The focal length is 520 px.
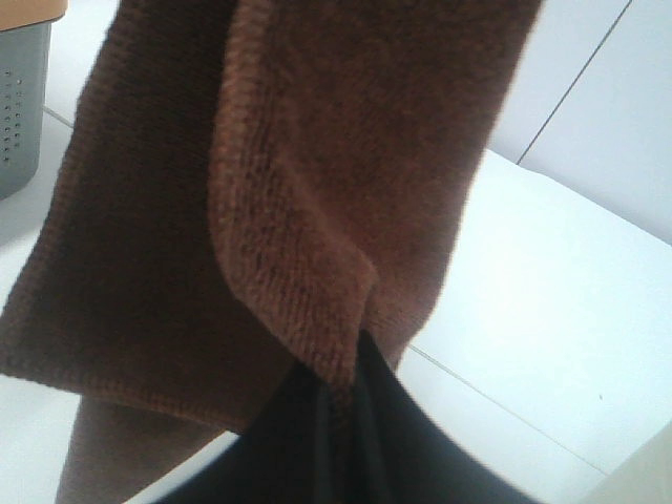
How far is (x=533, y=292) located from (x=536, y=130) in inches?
11.07

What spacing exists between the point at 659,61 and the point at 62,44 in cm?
77.8

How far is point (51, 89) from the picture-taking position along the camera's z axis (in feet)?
2.018

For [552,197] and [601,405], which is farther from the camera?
[552,197]

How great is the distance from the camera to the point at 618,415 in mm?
532

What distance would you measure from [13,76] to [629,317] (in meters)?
0.710

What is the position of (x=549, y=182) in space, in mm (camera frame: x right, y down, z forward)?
(356, -87, 882)

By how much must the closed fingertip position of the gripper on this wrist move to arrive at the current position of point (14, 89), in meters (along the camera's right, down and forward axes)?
(-0.259, -0.147, 0.307)

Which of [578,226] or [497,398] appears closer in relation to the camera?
[497,398]

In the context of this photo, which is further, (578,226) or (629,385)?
(578,226)

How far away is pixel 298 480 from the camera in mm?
64

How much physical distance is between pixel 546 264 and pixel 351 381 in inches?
25.85

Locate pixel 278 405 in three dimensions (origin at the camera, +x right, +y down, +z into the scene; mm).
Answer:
(-9, 28, 85)

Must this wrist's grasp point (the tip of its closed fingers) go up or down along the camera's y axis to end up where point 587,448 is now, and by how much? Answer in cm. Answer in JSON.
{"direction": "down", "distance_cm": 16.6}

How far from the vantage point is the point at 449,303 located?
56.6 centimetres

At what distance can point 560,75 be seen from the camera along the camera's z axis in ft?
2.415

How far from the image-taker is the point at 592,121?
0.759m

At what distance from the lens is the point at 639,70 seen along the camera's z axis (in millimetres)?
700

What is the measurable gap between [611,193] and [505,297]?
33.6 centimetres

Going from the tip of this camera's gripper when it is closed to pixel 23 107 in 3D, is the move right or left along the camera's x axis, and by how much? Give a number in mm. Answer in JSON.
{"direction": "left", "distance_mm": 263}

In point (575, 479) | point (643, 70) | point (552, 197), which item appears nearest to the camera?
point (575, 479)

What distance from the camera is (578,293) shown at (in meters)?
0.667

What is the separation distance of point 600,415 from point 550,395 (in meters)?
0.054

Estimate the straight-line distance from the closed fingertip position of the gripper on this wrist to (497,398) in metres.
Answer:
0.424

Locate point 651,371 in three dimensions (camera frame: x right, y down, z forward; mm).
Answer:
(359, 156, 604)

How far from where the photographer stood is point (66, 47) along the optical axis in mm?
695

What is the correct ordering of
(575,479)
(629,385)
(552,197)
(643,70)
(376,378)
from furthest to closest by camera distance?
(552,197), (643,70), (629,385), (575,479), (376,378)
